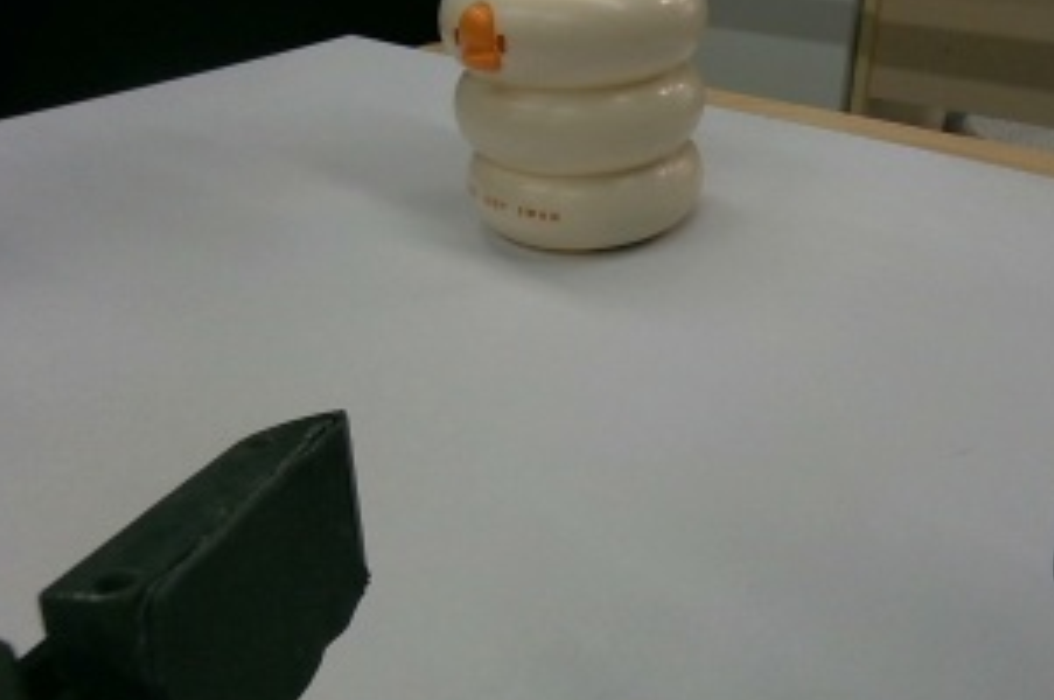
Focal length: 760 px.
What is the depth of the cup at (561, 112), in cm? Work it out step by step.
Physical span ≈ 9.5 cm
Edge pixels: (456, 112), (702, 112)
Apparent span = 702 - 456 = 246 px
Distance = focal length × physical span / apparent span = 760 × 9.5 / 246 = 29.3 cm
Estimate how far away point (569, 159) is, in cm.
28.6
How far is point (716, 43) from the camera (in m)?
1.559
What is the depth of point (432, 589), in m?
0.181
